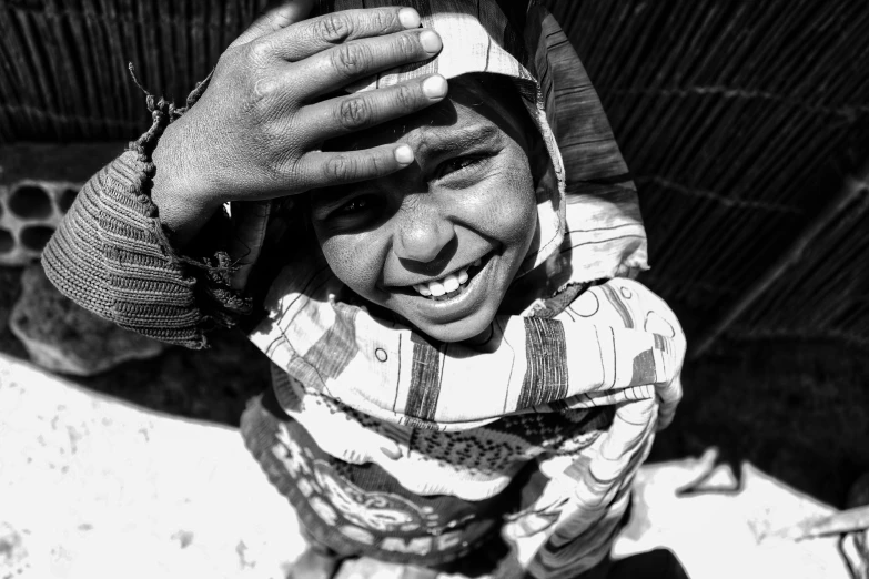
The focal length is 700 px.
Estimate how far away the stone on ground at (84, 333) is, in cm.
65.5
